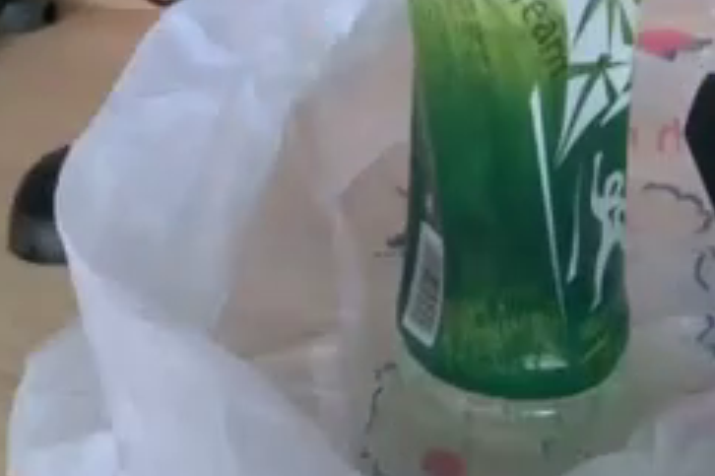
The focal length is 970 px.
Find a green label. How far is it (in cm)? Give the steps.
Location: (521, 152)
Endpoints: (411, 154), (627, 151)
Size in pixels = sqrt((627 - 411)**2 + (154 - 151)**2) = 216 px
Actual size ~ 5.6 cm
Distance from the camera = focal length * actual size / size in pixels = 970 * 5.6 / 216 = 25.1 cm
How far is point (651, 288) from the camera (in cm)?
33.9
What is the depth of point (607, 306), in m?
0.266
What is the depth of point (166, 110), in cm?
23.2
